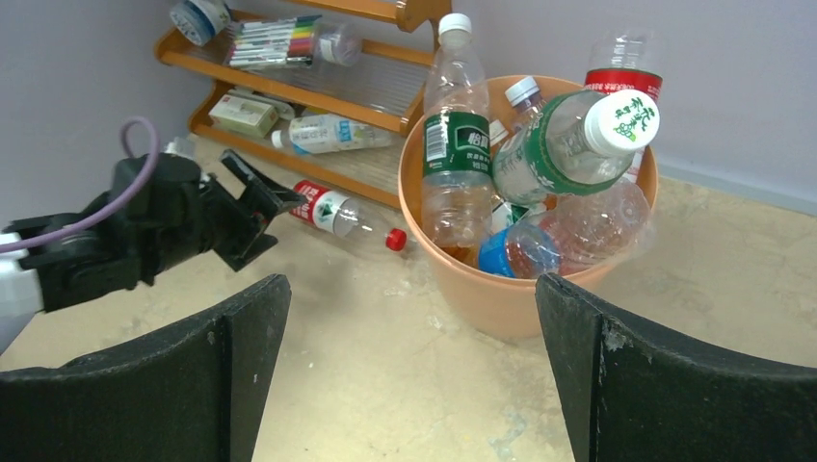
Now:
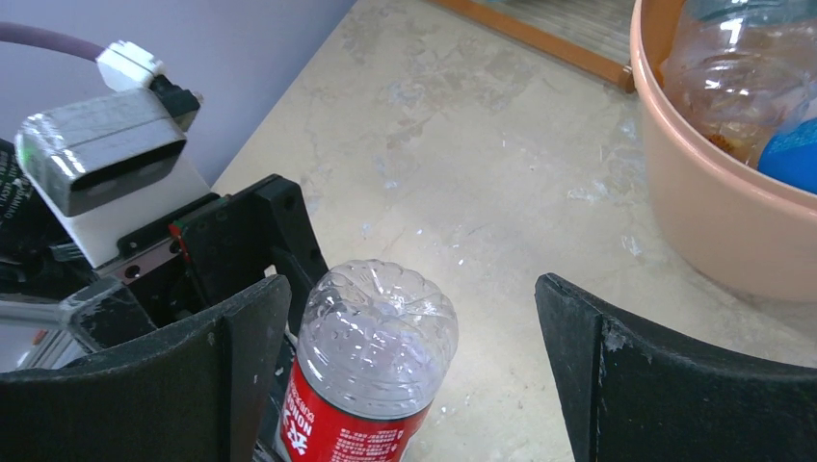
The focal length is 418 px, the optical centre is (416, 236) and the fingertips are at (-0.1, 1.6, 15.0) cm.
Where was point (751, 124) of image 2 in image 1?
[469, 240]
